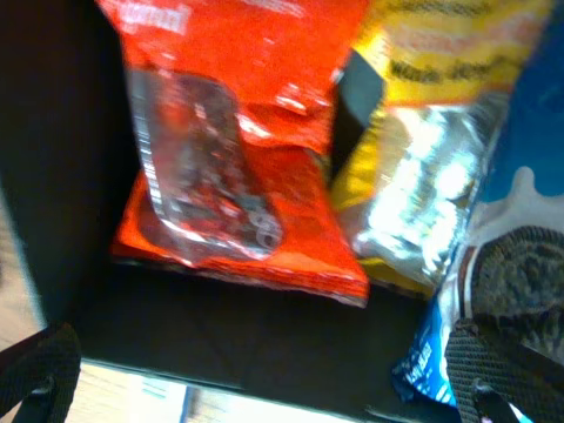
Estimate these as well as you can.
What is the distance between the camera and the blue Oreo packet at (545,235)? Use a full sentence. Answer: From the viewpoint of this photo, the blue Oreo packet at (545,235) is 9.1 centimeters away.
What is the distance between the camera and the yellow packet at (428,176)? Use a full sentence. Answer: From the viewpoint of this photo, the yellow packet at (428,176) is 12.1 centimeters away.
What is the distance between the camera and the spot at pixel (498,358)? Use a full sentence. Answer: From the viewpoint of this photo, the spot at pixel (498,358) is 7.7 centimeters away.
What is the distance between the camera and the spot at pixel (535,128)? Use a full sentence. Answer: From the viewpoint of this photo, the spot at pixel (535,128) is 9.1 centimeters away.
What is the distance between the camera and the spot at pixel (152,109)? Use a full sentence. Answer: From the viewpoint of this photo, the spot at pixel (152,109) is 12.4 centimeters away.
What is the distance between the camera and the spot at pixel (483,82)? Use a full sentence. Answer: From the viewpoint of this photo, the spot at pixel (483,82) is 9.9 centimeters away.
